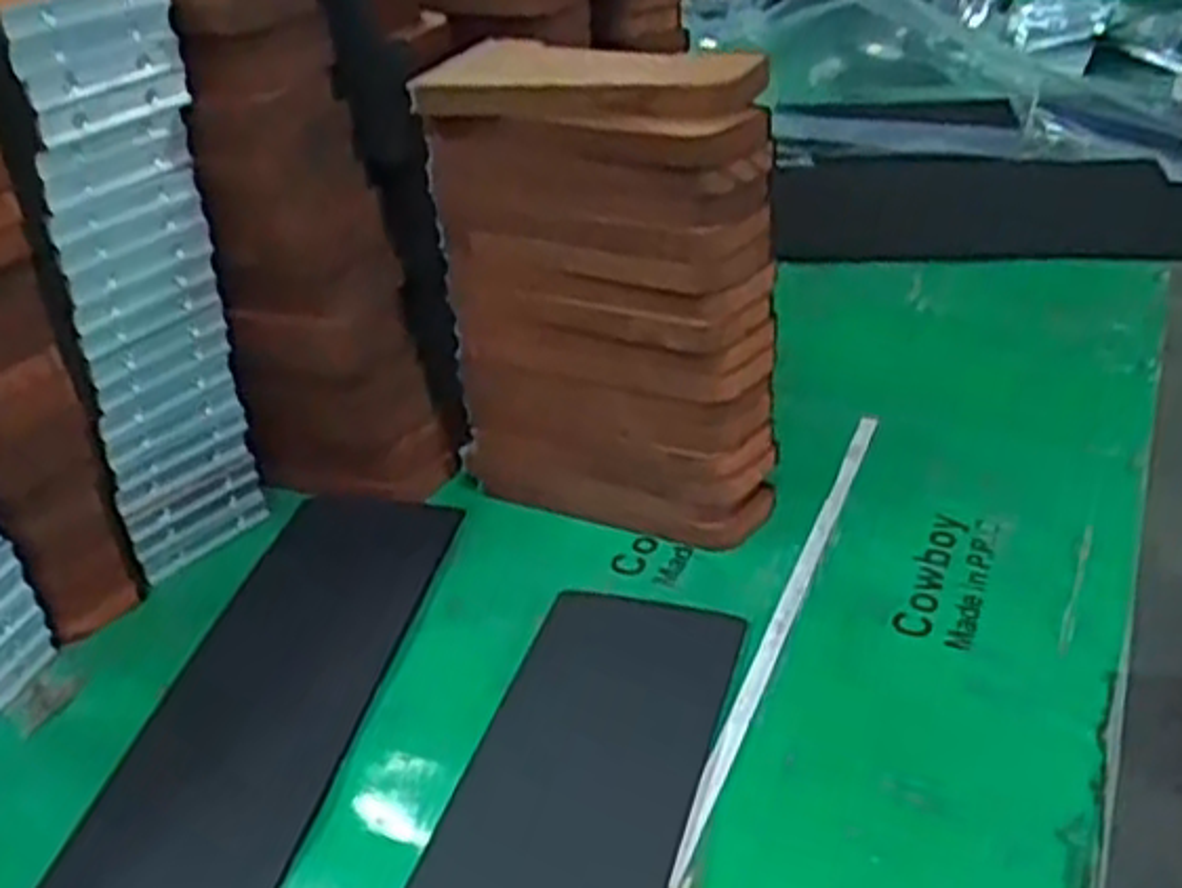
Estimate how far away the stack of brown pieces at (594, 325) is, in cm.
60.5
